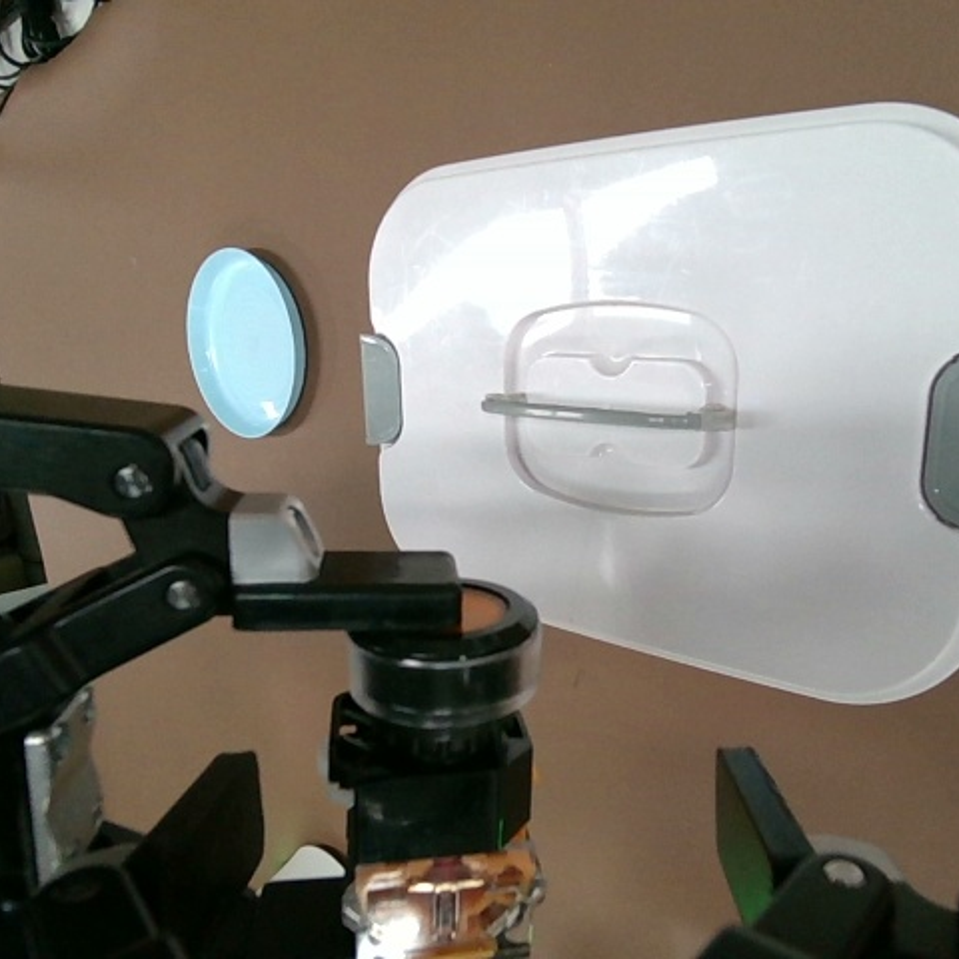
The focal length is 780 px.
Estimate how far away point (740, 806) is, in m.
0.130
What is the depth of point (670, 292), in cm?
33.3
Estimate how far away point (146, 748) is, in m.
1.129
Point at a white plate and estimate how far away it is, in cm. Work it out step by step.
Pixel: (244, 314)
Opposite edges: (246, 252), (246, 436)
Apparent size = 436 − 252 = 184 px
True size ≈ 18.1 cm
Distance = focal length × true size ÷ apparent size = 780 × 18.1 ÷ 184 = 76.7 cm
